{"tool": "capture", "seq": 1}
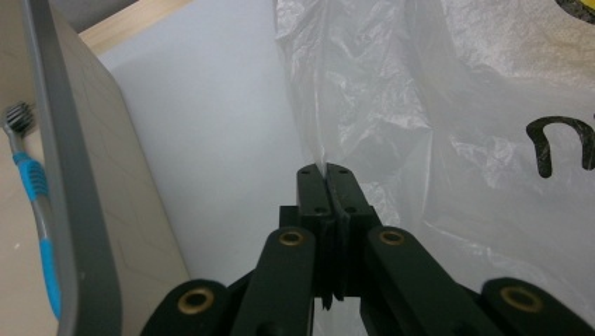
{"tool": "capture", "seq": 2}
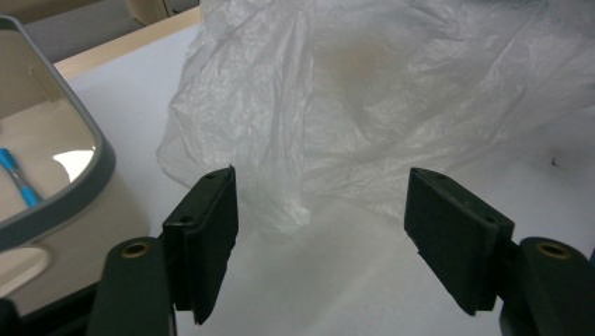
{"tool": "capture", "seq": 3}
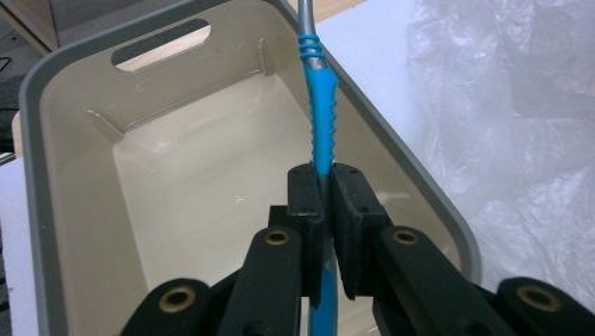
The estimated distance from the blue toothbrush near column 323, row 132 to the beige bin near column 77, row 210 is 18 cm.
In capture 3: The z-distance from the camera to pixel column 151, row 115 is 29 cm.
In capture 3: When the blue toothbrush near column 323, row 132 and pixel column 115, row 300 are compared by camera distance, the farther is pixel column 115, row 300.
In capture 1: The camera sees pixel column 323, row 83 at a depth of 20 cm.
